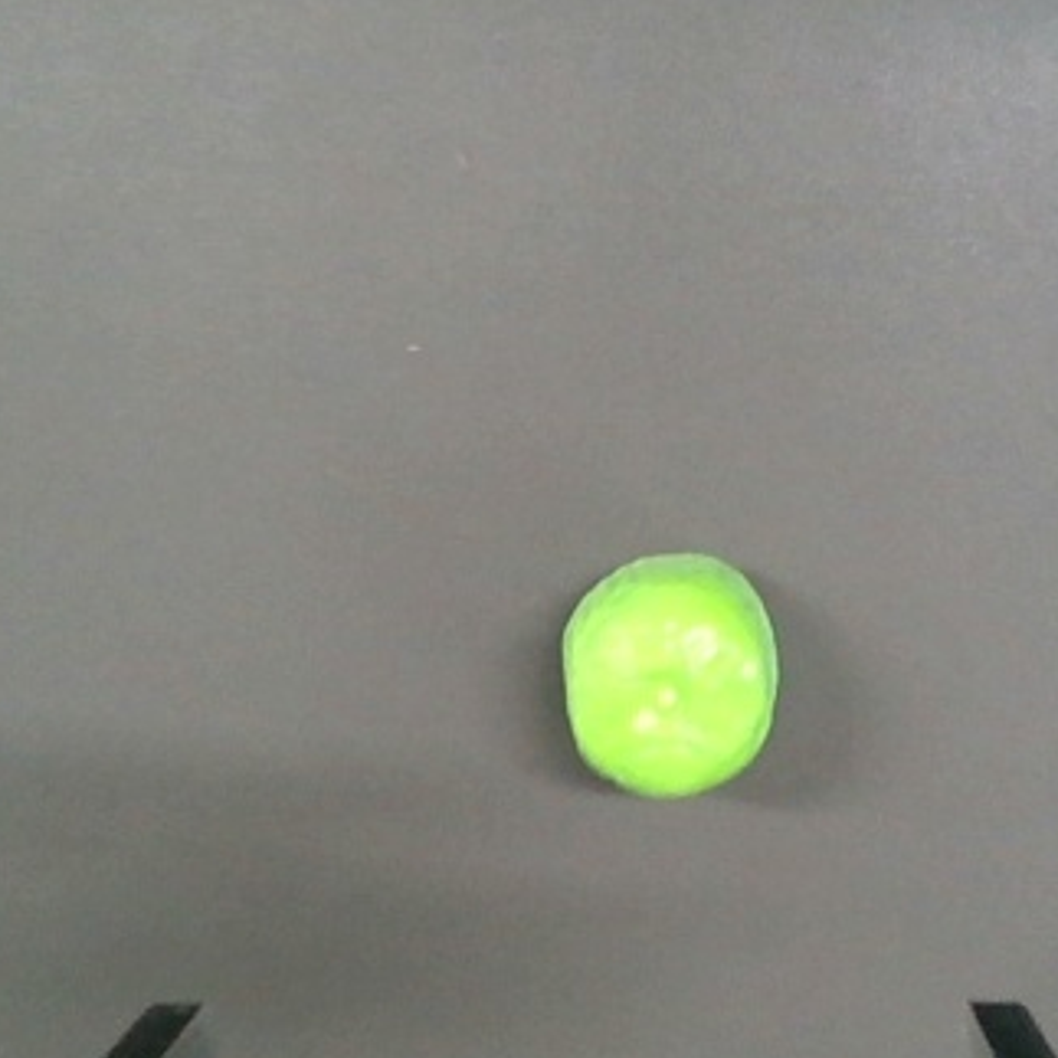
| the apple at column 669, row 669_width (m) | 0.07 |
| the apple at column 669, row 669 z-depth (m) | 0.38 |
